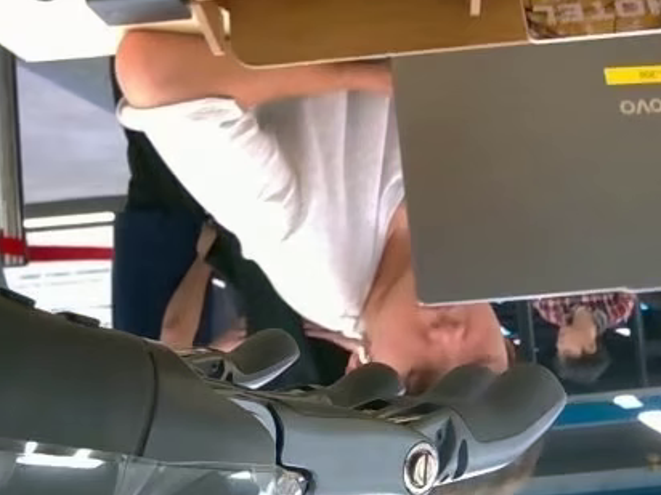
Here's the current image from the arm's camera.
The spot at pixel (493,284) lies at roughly 19 inches from the camera.
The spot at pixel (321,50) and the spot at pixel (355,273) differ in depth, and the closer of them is the spot at pixel (321,50).
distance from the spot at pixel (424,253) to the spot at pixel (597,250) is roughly 5 inches
